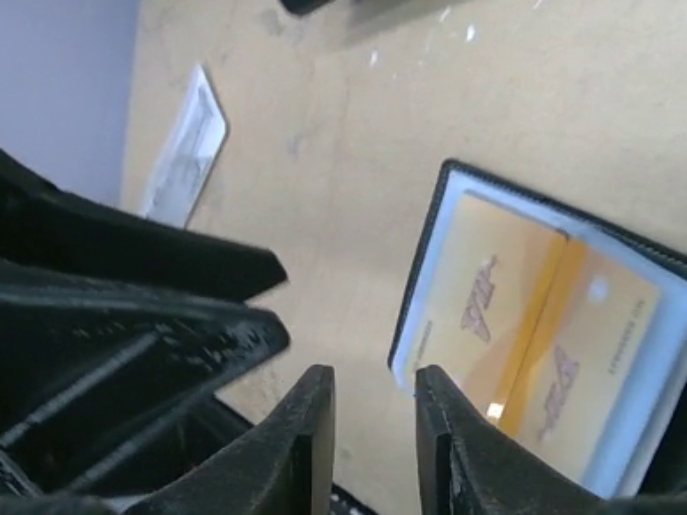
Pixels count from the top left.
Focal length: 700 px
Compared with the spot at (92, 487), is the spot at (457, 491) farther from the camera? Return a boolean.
false

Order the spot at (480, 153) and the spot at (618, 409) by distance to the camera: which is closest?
the spot at (618, 409)

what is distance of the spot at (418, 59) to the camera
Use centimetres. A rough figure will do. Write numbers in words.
thirty-three centimetres

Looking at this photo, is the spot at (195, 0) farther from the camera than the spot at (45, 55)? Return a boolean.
false

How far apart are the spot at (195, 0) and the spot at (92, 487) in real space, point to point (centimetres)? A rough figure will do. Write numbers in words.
forty-five centimetres

